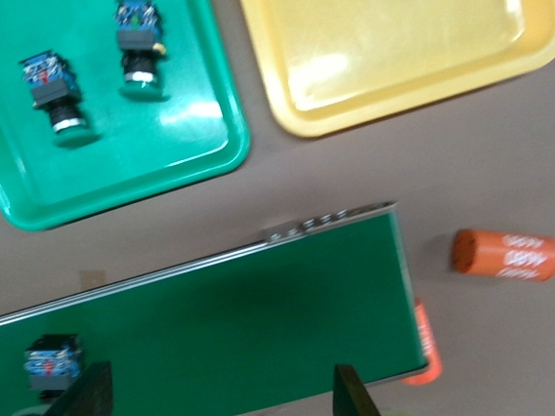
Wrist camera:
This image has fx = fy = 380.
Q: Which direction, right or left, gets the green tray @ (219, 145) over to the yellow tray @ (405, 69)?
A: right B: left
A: A: right
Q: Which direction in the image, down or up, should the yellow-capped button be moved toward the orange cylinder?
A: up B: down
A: A: up
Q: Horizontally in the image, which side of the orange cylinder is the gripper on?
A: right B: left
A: B: left
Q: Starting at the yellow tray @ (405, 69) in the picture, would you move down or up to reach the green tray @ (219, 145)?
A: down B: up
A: A: down
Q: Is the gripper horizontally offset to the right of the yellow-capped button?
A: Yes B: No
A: A: Yes
